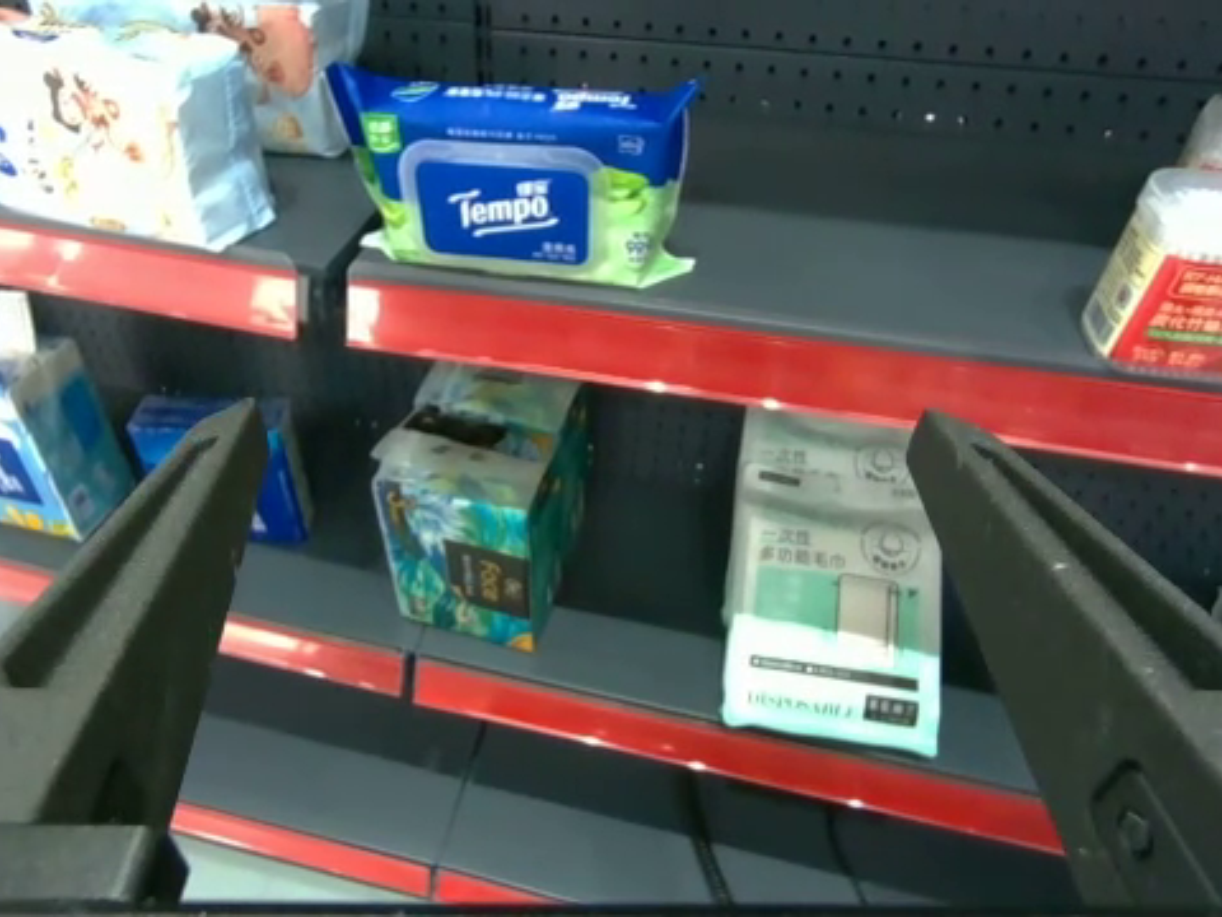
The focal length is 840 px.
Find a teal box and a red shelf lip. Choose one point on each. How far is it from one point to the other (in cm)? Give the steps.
Teal box: at (8, 406), depth: about 70.7 cm
Red shelf lip: at (1146, 424), depth: about 41.7 cm
Offset across the image: about 74.9 cm
Depth offset = 70.7 - 41.7 = 29.0 cm
Total distance = sqrt(offset across the image^2 + depth offset^2) = sqrt(74.9^2 + 29.0^2) = 80.3 cm
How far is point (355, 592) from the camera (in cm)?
78.3
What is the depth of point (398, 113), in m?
0.429
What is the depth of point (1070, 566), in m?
0.097
